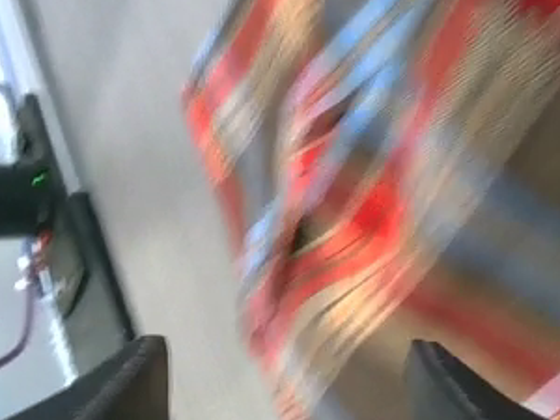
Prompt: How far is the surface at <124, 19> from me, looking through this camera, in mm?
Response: ~485 millimetres

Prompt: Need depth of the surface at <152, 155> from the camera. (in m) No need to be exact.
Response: ~0.46 metres

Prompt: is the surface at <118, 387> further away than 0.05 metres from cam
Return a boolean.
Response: true

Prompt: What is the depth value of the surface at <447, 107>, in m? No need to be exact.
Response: ~0.19 metres

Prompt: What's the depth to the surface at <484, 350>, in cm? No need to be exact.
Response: ~19 centimetres

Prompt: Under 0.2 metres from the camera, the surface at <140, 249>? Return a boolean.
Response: false

